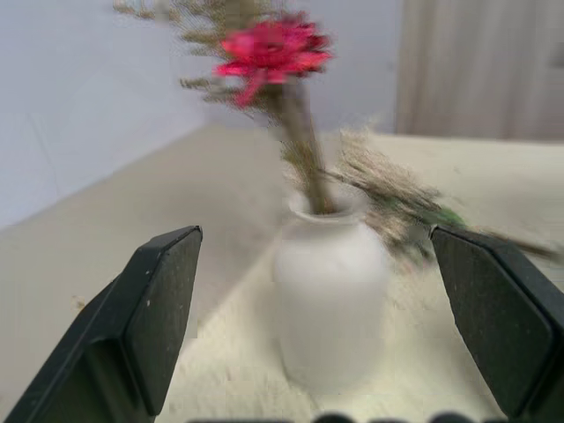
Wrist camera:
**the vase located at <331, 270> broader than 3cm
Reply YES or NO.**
YES

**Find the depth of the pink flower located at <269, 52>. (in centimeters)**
around 17.3cm

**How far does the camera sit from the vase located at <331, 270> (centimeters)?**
around 18.5cm

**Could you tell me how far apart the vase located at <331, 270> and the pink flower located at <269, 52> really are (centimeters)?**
around 11.6cm

